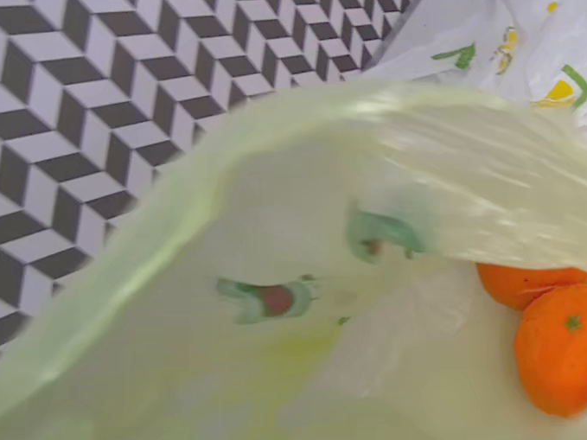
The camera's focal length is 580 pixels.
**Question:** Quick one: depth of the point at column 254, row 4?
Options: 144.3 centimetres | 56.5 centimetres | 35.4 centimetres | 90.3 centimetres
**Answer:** 56.5 centimetres

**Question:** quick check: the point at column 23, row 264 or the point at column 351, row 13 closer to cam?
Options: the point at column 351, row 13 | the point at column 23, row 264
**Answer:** the point at column 23, row 264

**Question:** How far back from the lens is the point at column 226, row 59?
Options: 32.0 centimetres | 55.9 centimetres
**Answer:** 55.9 centimetres

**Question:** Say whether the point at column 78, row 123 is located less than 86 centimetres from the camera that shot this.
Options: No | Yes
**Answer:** Yes

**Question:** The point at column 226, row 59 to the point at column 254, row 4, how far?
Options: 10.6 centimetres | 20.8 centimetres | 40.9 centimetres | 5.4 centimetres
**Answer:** 5.4 centimetres

